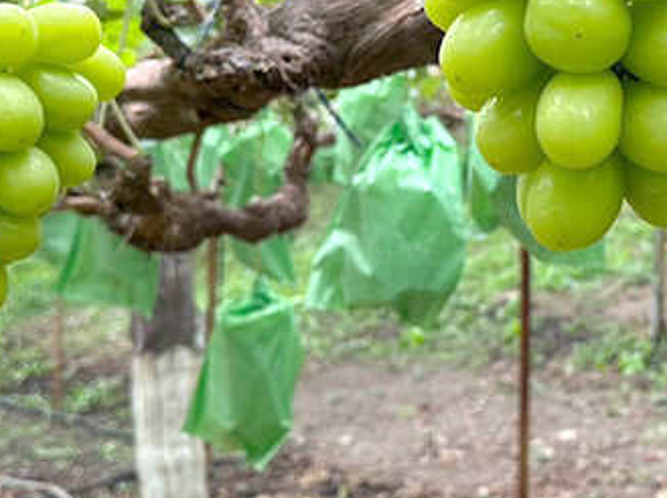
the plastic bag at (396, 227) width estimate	0.18 m
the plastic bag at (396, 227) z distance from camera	1.73 m
